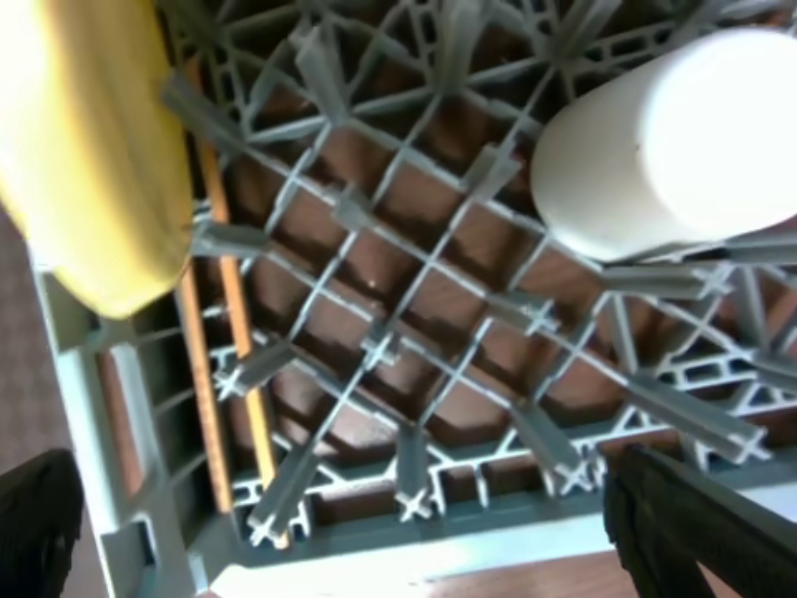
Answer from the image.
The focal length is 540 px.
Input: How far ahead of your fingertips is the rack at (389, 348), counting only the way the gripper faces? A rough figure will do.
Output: 158 millimeters
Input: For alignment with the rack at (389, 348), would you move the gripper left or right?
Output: right
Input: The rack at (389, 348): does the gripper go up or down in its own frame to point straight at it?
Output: down
